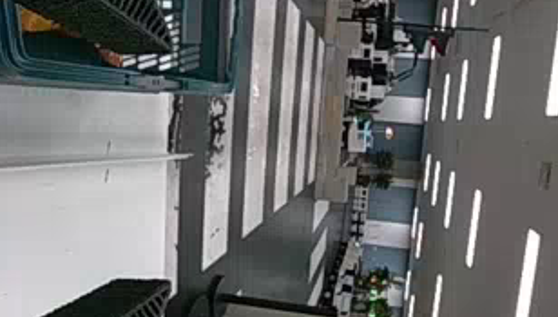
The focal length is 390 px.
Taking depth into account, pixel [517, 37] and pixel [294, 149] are 10.9 feet apart.
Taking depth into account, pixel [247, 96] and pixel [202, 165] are 2.9 feet apart.
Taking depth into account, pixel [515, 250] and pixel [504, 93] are 7.6 feet apart.
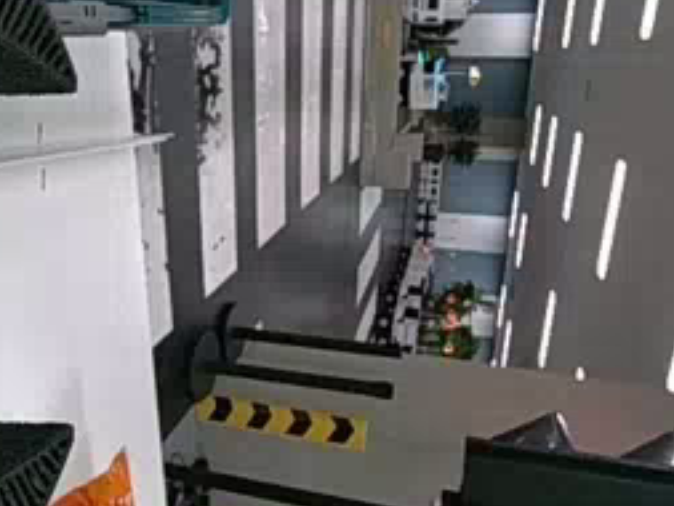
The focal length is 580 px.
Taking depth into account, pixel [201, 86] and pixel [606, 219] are 17.1 feet apart.
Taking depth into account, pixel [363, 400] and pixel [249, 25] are 6.4 feet apart.
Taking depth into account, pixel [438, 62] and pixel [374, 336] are 14.5 feet apart.
